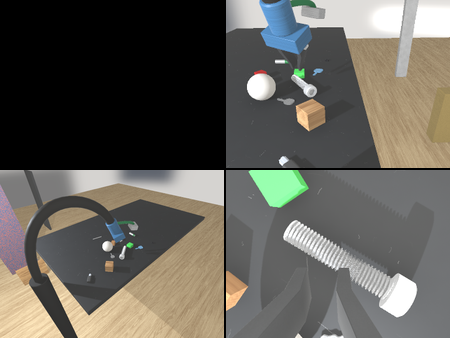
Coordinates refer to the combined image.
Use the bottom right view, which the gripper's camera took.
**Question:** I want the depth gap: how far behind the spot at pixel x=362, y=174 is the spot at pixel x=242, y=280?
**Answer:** I'd say 36 millimetres.

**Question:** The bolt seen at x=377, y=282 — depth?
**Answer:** Close to 166 millimetres.

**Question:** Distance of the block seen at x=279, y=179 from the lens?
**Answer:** Estimated at 171 millimetres.

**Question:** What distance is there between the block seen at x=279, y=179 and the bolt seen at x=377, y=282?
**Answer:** About 112 millimetres apart.

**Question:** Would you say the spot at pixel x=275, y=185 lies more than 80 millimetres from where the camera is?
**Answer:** Yes.

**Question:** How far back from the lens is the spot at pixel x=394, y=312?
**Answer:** I'd say 162 millimetres.

